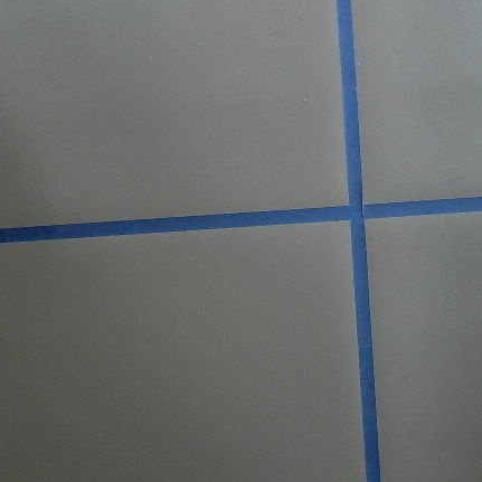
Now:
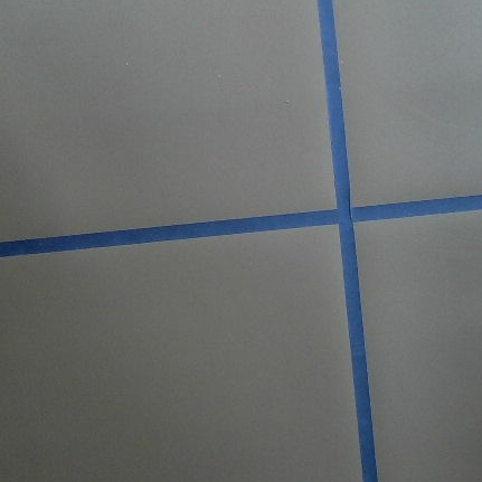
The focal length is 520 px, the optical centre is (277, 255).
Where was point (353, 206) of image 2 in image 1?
[365, 203]
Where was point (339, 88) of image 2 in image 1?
[355, 89]
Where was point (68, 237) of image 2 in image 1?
[87, 224]
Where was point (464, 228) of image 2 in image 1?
[472, 228]
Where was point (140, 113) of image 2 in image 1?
[161, 106]
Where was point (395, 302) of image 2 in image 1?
[402, 298]
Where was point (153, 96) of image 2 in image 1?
[175, 91]
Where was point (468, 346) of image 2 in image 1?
[472, 342]
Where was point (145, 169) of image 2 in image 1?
[165, 161]
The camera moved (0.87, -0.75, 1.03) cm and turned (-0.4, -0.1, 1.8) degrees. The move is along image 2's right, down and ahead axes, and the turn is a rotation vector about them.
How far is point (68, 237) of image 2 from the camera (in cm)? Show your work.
Same point in image 1: (87, 224)
Lens distortion: small
With the camera's turn undone = (87, 224) rotated by (0.4, 0.1, -1.8) degrees = (87, 226)
Shift in x = 87 - 68 = 19 px
Pixels from centre = 87 - 277 = -190 px
Depth = (focal length × move right - pixels from centre × move ahead) / shift = (520 × 0.87 - (-190) × 1.03) / 19 = (452.4 - (-195.7)) / 19 = 648.1 / 19 = 34.1 cm
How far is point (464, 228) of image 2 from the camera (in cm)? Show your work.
Same point in image 1: (472, 228)
Lens distortion: small
With the camera's turn undone = (472, 228) rotated by (0.4, 0.1, -1.8) degrees = (472, 218)
Shift in y = 218 - 228 = -10 px
Pixels from centre = 218 - 255 = -37 px
Depth = (focal length × move down - pixels from centre × move ahead) / shift = (520 × (-0.75) - (-37) × 1.03) / (-10) = (-390 - (-38.11)) / (-10) = -351.89 / (-10) = 35.2 cm
